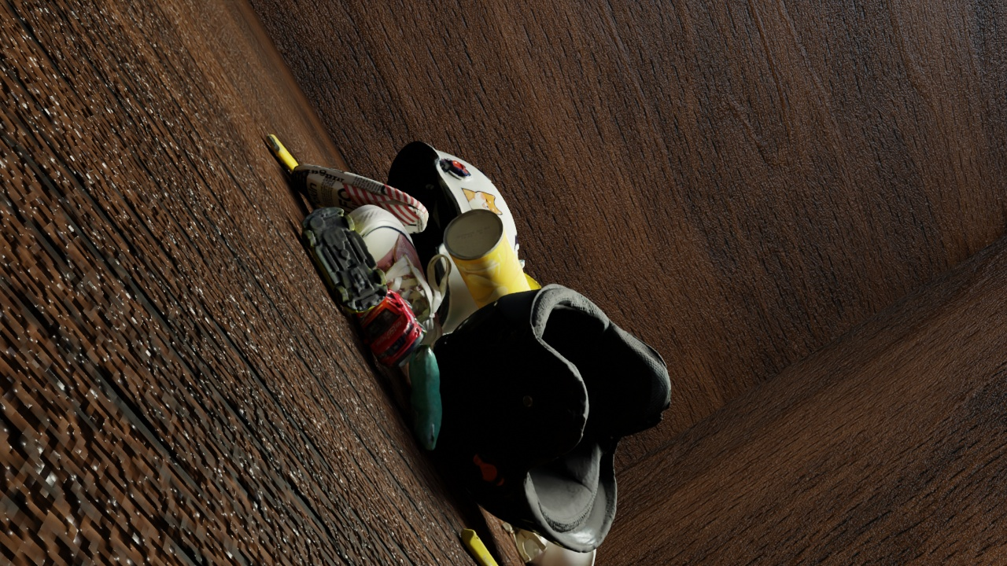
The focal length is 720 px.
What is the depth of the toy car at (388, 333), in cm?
69.0
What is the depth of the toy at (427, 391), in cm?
66.7
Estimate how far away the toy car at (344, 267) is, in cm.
66.7
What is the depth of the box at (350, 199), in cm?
81.3
